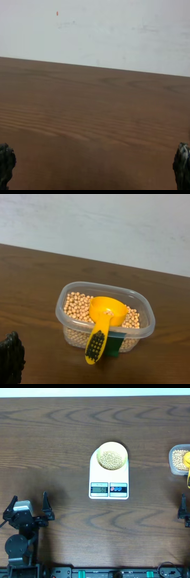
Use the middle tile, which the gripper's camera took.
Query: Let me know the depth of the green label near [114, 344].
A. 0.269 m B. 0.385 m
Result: A
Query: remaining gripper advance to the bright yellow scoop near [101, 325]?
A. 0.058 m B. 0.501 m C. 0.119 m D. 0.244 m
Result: C
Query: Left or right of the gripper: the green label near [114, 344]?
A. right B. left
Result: A
